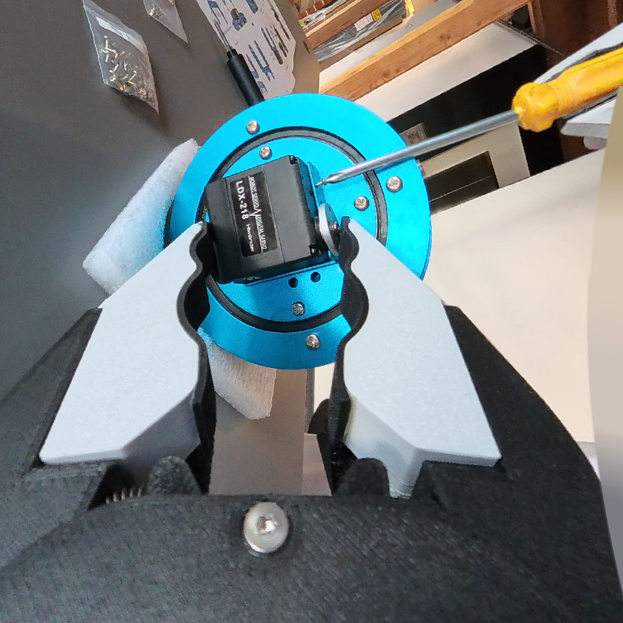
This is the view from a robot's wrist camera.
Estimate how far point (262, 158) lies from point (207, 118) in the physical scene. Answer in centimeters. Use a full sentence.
As the crow flies, point (207, 118) to point (262, 158) is 13.9 cm.

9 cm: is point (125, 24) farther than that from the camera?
Yes.

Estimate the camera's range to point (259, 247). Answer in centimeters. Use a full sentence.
The distance from the camera to point (259, 247) is 13.8 cm.

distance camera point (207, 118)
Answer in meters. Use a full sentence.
Seen from the camera, point (207, 118) lies at a depth of 0.264 m.

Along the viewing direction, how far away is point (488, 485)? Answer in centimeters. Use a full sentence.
Looking through the camera, point (488, 485) is about 6.5 cm away.

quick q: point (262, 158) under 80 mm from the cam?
No.

